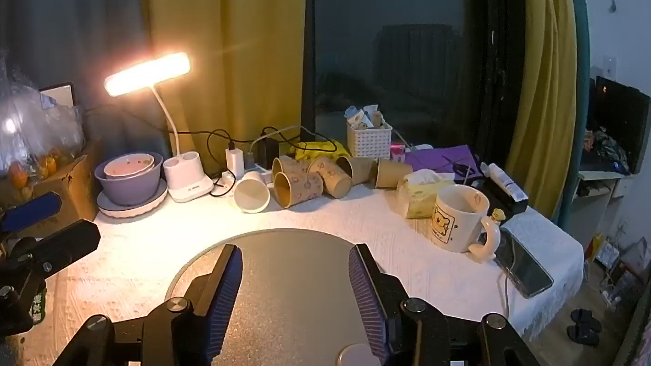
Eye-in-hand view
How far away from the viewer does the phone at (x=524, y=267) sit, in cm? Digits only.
33.4
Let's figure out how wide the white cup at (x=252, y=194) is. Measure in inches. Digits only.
2.8
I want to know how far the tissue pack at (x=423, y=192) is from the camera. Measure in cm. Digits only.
49.7
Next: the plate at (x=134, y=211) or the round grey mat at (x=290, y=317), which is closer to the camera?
round grey mat
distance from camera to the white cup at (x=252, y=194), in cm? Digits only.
55.6
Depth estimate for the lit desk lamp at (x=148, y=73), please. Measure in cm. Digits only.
40.9
